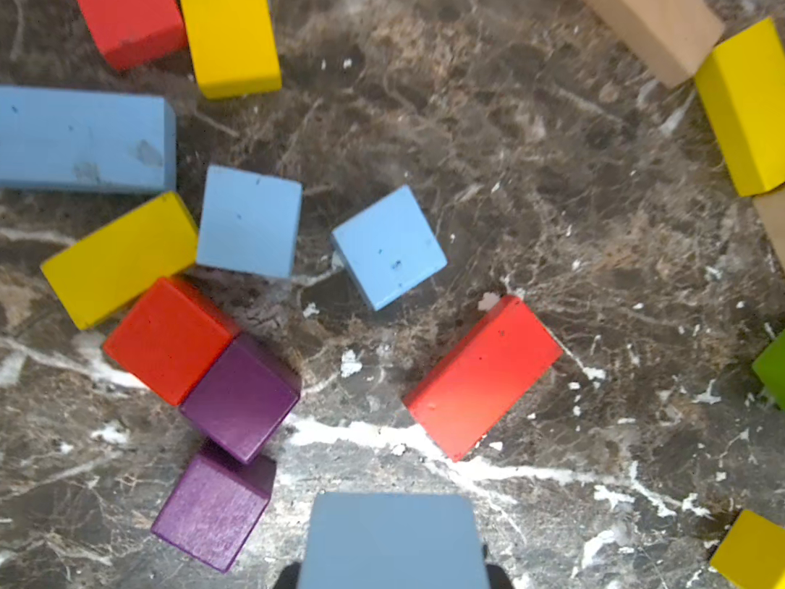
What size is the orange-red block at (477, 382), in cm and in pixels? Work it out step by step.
Real size ~ 5.9 cm
Opposite edges: (428, 433), (538, 320)
Size in the image = sqrt((538 - 428)**2 + (433 - 320)**2) = 158 px
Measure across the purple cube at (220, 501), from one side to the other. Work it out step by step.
Real size ~ 2.9 cm
Opposite edges: (180, 478), (257, 522)
Size in the image = sqrt((257 - 180)**2 + (522 - 478)**2) = 89 px
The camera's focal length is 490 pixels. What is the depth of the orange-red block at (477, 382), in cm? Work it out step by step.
Depth = focal length * real size / size in the image = 490 * 5.9 / 158 = 18.3 cm
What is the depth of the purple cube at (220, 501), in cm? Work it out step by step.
Depth = focal length * real size / size in the image = 490 * 2.9 / 89 = 16.0 cm
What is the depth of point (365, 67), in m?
0.189
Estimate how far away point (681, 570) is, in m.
0.226
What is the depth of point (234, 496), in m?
0.162
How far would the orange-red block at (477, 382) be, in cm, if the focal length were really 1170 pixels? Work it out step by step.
Depth = focal length * real size / size in the image = 1170 * 5.9 / 158 = 43.7 cm
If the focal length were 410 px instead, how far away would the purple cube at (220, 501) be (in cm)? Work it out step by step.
Depth = focal length * real size / size in the image = 410 * 2.9 / 89 = 13.4 cm
